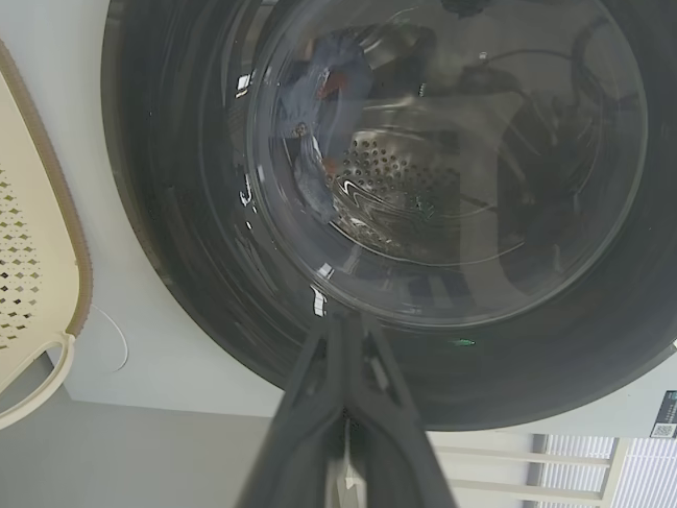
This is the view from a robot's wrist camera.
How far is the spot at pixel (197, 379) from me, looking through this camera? 558 millimetres
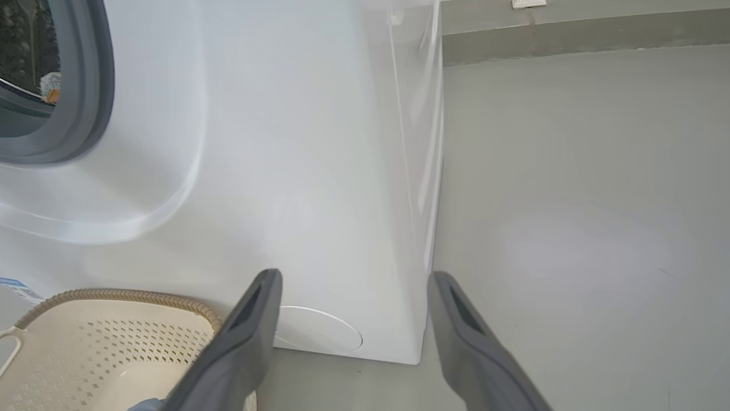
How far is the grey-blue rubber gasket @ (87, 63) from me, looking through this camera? 204 millimetres
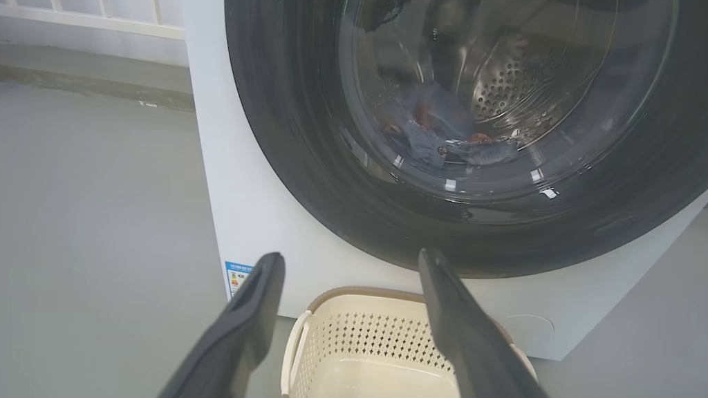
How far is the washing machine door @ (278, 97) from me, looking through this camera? 328 millimetres
